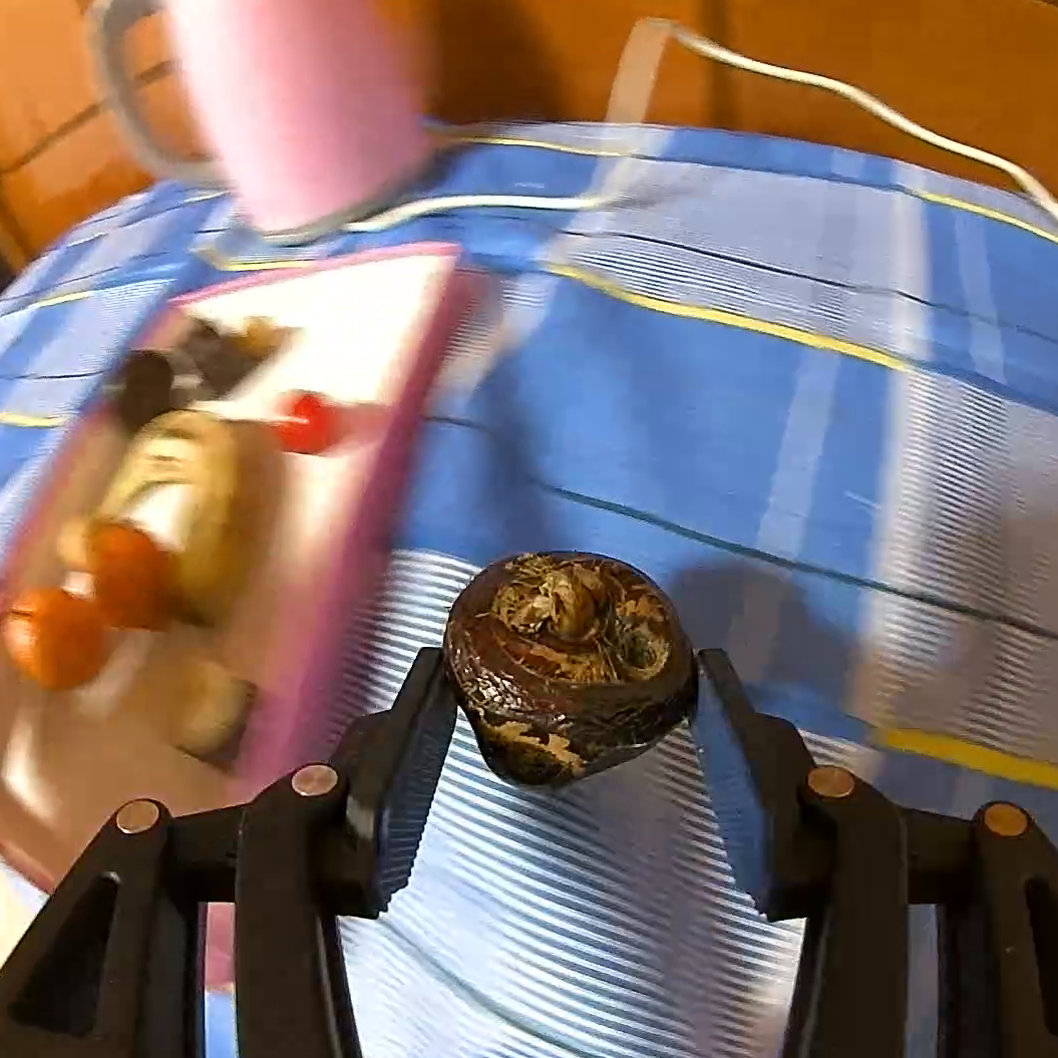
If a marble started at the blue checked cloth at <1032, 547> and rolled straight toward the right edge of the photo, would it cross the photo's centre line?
no

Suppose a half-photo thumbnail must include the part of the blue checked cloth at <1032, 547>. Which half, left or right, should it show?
right

